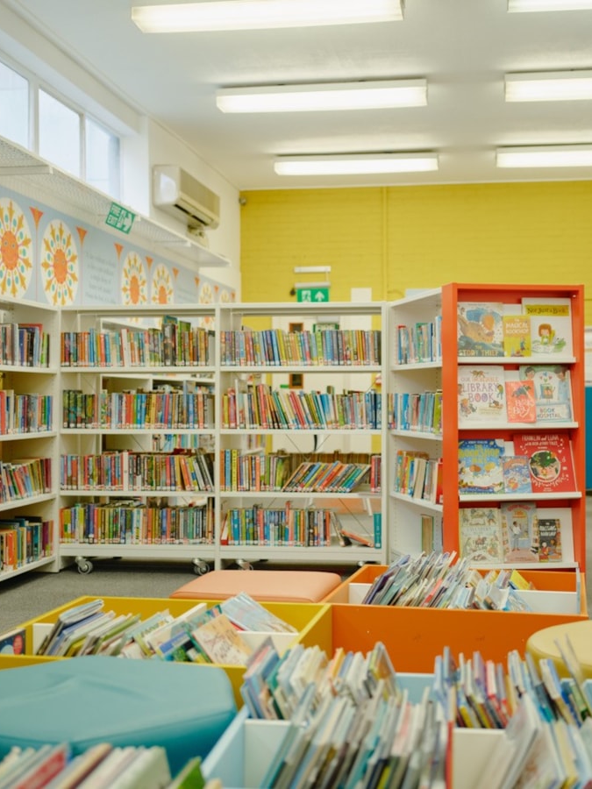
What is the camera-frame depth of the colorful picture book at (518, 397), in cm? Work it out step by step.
Edge pixels: (518, 379), (521, 423)
Physical size parallel to the image plane: about 23.4 cm
Apparent size = sqrt((521 - 518)^2 + (423 - 379)^2) = 44 px
Focal length: about 870 px
Depth = focal length * physical size / apparent size = 870 * 23.4 / 44 = 462.7 cm
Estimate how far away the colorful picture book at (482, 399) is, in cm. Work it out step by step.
Edge pixels: (482, 365), (482, 425)
Physical size parallel to the image plane: about 31.6 cm
Apparent size = 425 - 365 = 60 px
Depth = focal length * physical size / apparent size = 870 * 31.6 / 60 = 458.2 cm
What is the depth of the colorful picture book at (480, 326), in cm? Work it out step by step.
Edge pixels: (480, 302), (480, 357)
Physical size parallel to the image plane: about 28.8 cm
Apparent size = 357 - 302 = 55 px
Depth = focal length * physical size / apparent size = 870 * 28.8 / 55 = 455.6 cm
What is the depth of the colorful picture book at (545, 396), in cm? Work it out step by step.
Edge pixels: (545, 365), (545, 423)
Physical size parallel to the image plane: about 30.9 cm
Apparent size = 423 - 365 = 58 px
Depth = focal length * physical size / apparent size = 870 * 30.9 / 58 = 463.5 cm
